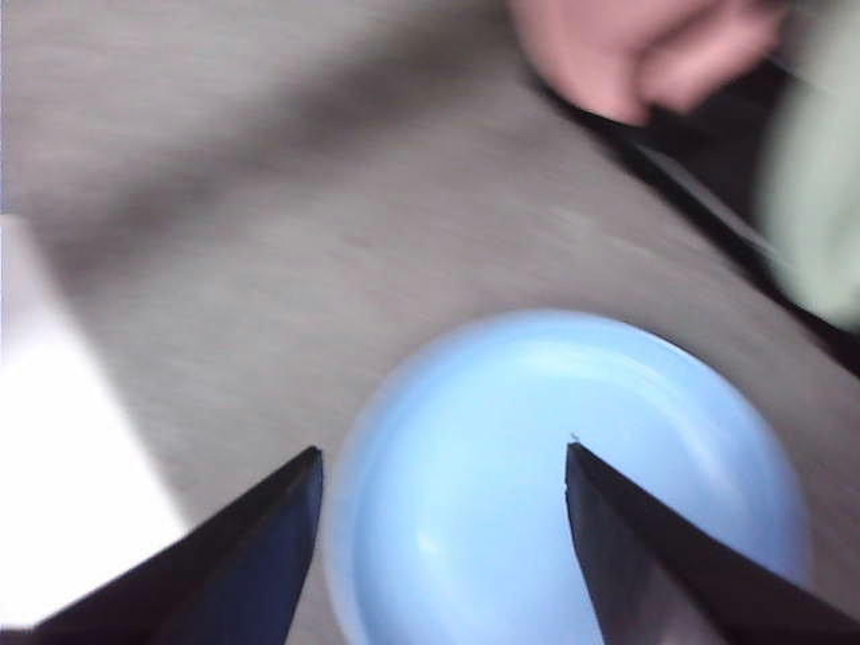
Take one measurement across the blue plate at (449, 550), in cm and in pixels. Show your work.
Actual size ≈ 22.4 cm
Edges: (332, 478), (794, 478)
Size in pixels = 794 - 332 = 462 px
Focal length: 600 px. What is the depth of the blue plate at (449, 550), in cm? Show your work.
Depth = focal length * actual size / size in pixels = 600 * 22.4 / 462 = 29.1 cm
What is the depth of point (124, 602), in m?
0.07
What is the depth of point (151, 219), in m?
0.37
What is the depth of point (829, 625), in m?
0.07
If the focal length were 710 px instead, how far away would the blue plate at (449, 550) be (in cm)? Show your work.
Depth = focal length * actual size / size in pixels = 710 * 22.4 / 462 = 34.4 cm
